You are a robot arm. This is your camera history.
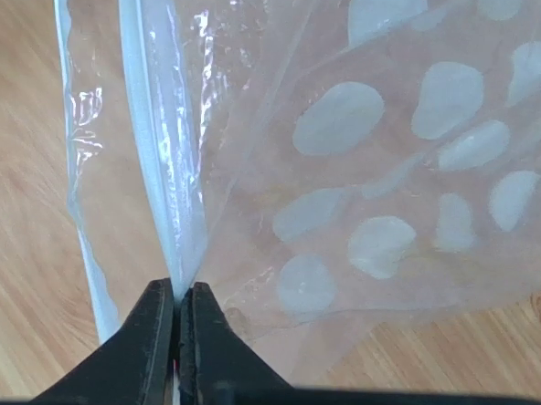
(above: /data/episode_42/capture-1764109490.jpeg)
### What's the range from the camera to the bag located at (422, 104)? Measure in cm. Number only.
31.3

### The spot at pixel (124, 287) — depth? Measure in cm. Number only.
32.6

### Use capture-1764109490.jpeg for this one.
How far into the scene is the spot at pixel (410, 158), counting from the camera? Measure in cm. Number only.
31.3

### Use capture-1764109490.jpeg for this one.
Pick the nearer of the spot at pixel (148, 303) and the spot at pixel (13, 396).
spot at pixel (148, 303)

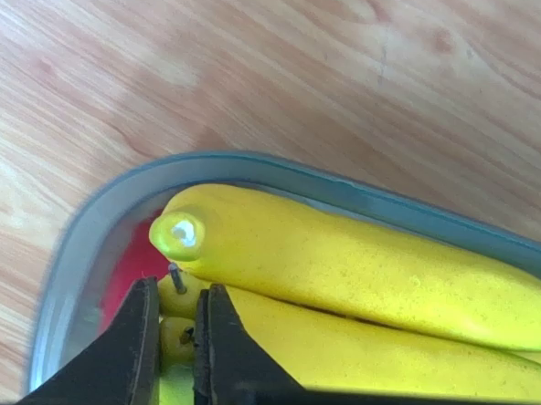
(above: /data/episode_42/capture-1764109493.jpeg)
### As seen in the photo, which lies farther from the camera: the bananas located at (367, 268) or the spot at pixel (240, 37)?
spot at pixel (240, 37)

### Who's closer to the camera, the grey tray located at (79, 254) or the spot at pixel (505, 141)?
grey tray located at (79, 254)

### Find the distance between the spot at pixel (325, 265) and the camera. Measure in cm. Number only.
17.7

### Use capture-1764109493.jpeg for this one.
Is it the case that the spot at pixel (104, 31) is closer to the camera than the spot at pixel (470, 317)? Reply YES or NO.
NO

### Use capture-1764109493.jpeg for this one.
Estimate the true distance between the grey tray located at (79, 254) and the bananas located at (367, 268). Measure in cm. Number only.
12.5

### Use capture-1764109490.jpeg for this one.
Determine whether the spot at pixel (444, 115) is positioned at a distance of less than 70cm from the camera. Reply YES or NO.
YES

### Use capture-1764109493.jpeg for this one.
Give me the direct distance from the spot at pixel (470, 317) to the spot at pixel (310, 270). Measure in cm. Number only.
5.8

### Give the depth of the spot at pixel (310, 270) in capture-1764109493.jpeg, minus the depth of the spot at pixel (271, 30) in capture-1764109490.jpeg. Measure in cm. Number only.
-12.1

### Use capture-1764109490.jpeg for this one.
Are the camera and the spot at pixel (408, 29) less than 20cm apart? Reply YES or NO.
NO

